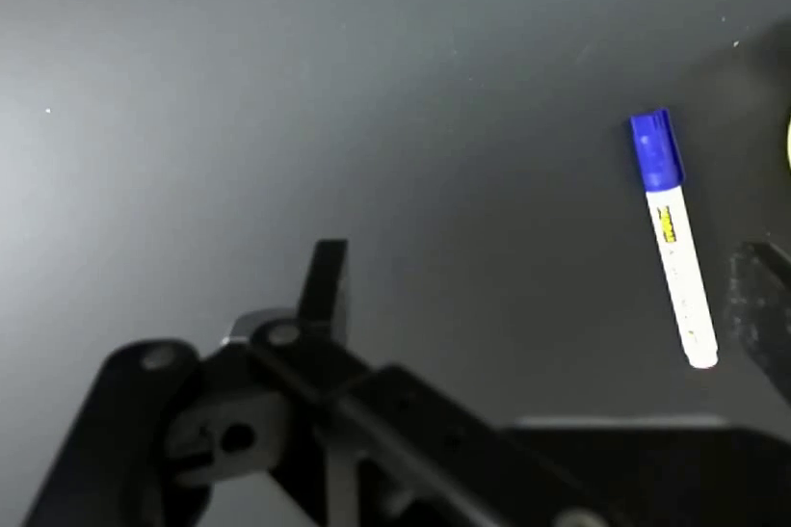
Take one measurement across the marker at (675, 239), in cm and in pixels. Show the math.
True size: about 13.2 cm
Endpoints: (647, 114), (705, 368)
Size in pixels = sqrt((705 - 647)^2 + (368 - 114)^2) = 261 px
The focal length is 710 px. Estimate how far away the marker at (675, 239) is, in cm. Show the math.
Depth = focal length * true size / size in pixels = 710 * 13.2 / 261 = 35.9 cm
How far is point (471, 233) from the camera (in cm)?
35.7
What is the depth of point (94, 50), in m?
0.346
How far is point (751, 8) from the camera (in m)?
0.327
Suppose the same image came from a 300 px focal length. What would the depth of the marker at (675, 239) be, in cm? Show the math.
Depth = focal length * true size / size in pixels = 300 * 13.2 / 261 = 15.2 cm
